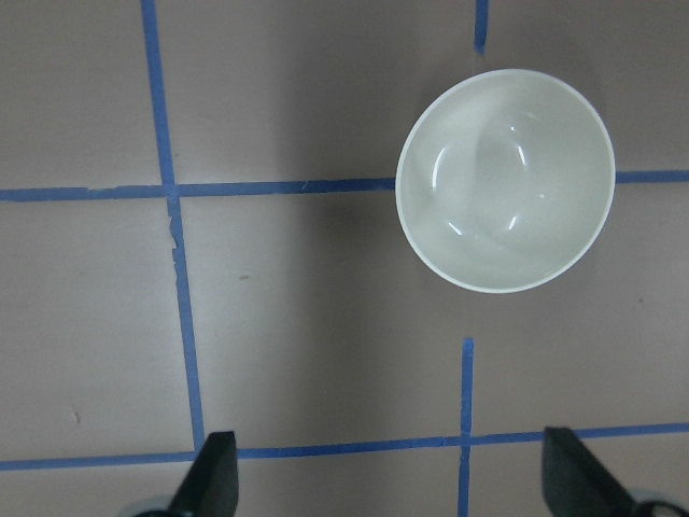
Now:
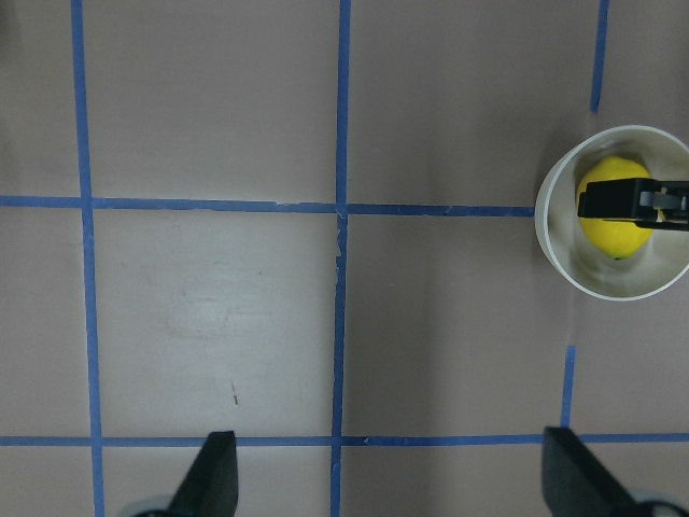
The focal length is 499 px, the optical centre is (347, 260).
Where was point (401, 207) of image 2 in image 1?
[244, 185]
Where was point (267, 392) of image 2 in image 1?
[111, 407]
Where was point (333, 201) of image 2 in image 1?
[158, 183]
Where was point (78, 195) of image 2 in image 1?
out of view
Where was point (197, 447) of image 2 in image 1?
[39, 469]
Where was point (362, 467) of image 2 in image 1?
hidden
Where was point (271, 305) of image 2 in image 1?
[101, 309]
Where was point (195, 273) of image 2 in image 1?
[3, 276]
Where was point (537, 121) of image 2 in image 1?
[408, 68]
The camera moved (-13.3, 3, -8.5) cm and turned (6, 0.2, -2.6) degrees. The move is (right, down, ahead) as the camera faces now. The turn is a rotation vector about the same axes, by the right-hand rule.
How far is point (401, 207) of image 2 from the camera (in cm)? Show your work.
Match in image 1: (244, 185)
Lens distortion: small
Corrected for the turn = (244, 185) rotated by (-6, -0.2, 2.6) degrees = (246, 233)
Shift in x = 246 - 401 = -155 px
Pixels from centre = 246 - 347 = -101 px
Depth = (focal length × move right - pixels from centre × move ahead) / shift = (499 × (-13.3) - (-101) × (-8.5)) / (-155) = (-6636.7 - 858.5) / (-155) = -7495.2 / (-155) = 48.4 cm
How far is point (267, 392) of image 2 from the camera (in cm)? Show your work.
Match in image 1: (111, 407)
Lens distortion: small
Corrected for the turn = (111, 407) rotated by (-6, -0.2, 2.6) degrees = (92, 455)
Shift in x = 92 - 267 = -175 px
Pixels from centre = 92 - 347 = -255 px
Depth = (focal length × move right - pixels from centre × move ahead) / shift = (499 × (-13.3) - (-255) × (-8.5)) / (-175) = (-6636.7 - 2167.5) / (-175) = -8804.2 / (-175) = 50.3 cm
